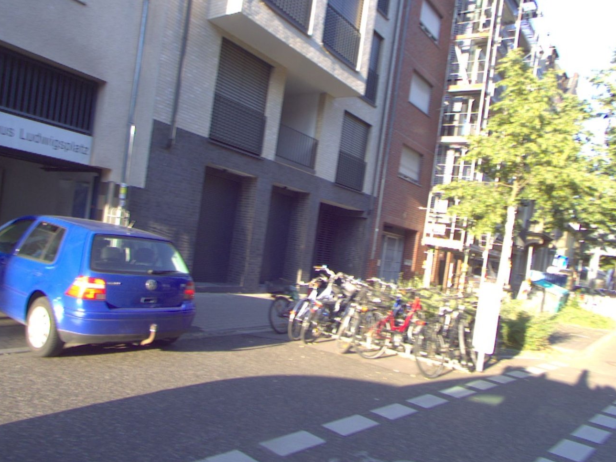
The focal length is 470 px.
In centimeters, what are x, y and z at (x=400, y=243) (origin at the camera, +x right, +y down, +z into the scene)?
(395, 52, 2023)

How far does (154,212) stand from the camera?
9650 millimetres

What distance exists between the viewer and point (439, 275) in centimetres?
2306

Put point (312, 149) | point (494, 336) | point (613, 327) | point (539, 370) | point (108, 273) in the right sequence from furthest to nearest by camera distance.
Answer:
point (613, 327) → point (312, 149) → point (539, 370) → point (494, 336) → point (108, 273)

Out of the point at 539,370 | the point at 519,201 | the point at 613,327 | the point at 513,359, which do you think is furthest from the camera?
the point at 613,327

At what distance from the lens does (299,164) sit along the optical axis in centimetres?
1405

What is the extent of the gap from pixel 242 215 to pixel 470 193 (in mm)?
5663

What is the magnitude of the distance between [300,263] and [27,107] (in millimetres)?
7651

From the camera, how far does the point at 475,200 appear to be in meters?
11.5

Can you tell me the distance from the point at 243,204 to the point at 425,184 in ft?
33.1

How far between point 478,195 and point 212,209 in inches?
253

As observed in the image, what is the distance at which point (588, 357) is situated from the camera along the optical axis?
10.2m

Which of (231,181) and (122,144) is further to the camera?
(231,181)

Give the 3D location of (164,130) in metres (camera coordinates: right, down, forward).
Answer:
(-2.91, -1.96, 9.68)

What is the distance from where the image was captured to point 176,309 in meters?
5.42

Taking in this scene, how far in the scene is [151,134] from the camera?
9443 millimetres

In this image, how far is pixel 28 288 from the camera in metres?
5.17

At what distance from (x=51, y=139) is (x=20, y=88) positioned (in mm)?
1874

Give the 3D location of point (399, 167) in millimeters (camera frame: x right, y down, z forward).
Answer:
(3466, -2308, 17948)

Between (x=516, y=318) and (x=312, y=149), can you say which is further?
(x=312, y=149)

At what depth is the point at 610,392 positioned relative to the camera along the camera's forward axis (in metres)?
6.77

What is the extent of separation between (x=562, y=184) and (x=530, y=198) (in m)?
1.35
